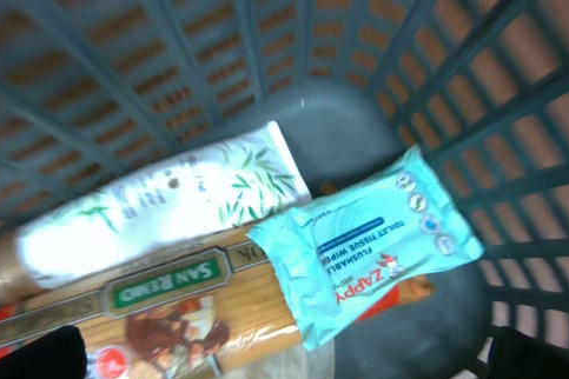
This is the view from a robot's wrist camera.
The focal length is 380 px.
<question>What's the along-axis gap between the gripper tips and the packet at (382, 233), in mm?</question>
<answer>132 mm</answer>
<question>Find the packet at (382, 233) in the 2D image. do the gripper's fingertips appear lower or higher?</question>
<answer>lower</answer>
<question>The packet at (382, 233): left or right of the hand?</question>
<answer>right</answer>
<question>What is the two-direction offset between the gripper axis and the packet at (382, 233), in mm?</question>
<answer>right: 62 mm and down: 41 mm</answer>
